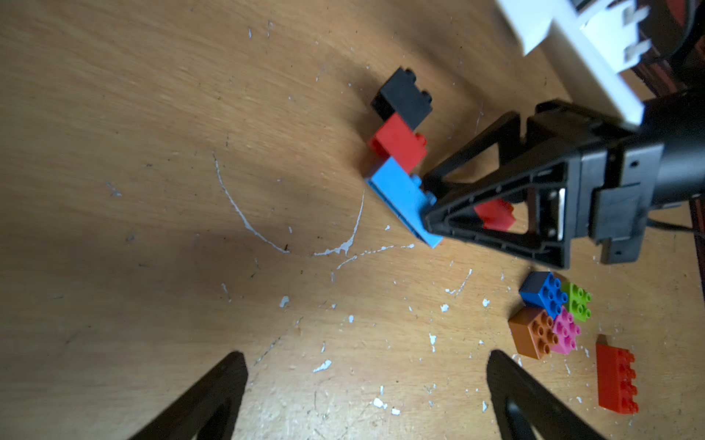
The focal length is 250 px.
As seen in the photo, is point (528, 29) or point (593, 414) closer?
point (528, 29)

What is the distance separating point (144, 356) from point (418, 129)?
0.235 metres

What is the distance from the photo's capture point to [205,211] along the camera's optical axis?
0.462 ft

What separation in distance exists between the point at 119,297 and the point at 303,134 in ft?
0.432

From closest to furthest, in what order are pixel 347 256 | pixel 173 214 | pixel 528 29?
pixel 528 29 < pixel 173 214 < pixel 347 256

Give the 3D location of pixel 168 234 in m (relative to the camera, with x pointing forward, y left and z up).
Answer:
(0.132, 0.102, -0.006)

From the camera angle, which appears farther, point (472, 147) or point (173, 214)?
point (472, 147)

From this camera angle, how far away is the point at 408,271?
196mm

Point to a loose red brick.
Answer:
(496, 213)

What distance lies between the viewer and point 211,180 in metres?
0.144

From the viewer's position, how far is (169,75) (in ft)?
0.468

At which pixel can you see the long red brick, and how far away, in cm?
[616, 380], 27.3 cm

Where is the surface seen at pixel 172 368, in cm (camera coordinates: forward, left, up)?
(12.4, 9.5, -6.9)

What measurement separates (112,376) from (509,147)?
0.265 metres

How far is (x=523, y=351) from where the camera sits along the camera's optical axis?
0.233 metres

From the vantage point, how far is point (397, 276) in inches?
7.52

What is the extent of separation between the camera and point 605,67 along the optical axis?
124mm

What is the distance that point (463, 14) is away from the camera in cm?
28.0

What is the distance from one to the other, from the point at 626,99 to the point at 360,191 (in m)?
0.154
